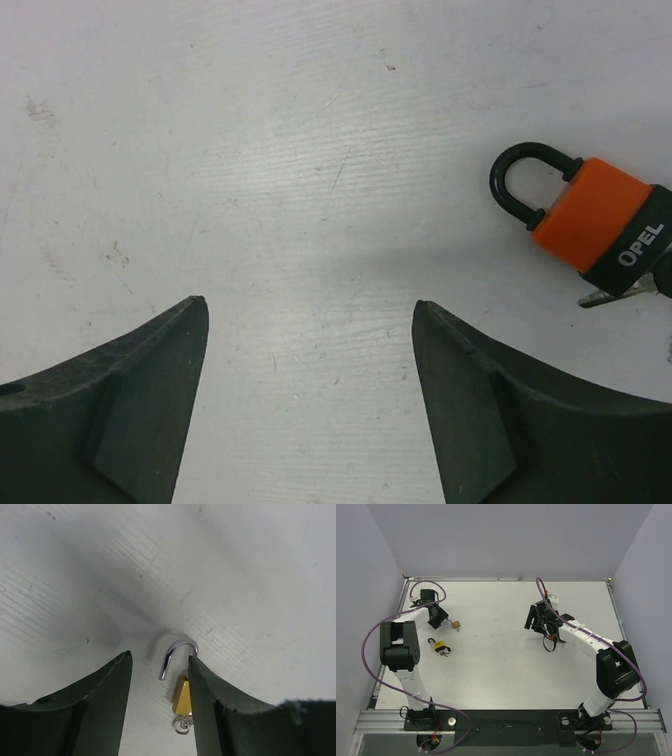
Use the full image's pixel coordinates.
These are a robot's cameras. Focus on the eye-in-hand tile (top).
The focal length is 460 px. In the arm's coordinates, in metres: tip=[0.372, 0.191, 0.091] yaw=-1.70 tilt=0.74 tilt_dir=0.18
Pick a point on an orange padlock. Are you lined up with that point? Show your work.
Orange padlock: pixel (595, 215)
Going straight down, the gripper lands at: (357, 258)
Error right in the image ≈ 0.100 m
Error up in the image ≈ 0.026 m
Image right, in the arm's axes = (cos(yaw), sin(yaw)) = (cos(-1.70), sin(-1.70)) = (-0.129, -0.992)
Image up, in the arm's axes = (-sin(yaw), cos(yaw)) = (0.992, -0.129)
Move = error right × image right + error up × image up = 0.100 × (-0.129, -0.992) + 0.026 × (0.992, -0.129) = (0.013, -0.103) m
Goal = tip + move = (0.372, 0.191) + (0.013, -0.103) = (0.385, 0.088) m
Length of the move = √(0.013² + (-0.103)²) = 0.104 m
Lined up (within 0.02 m)? 0.104 ≥ 0.02, so no
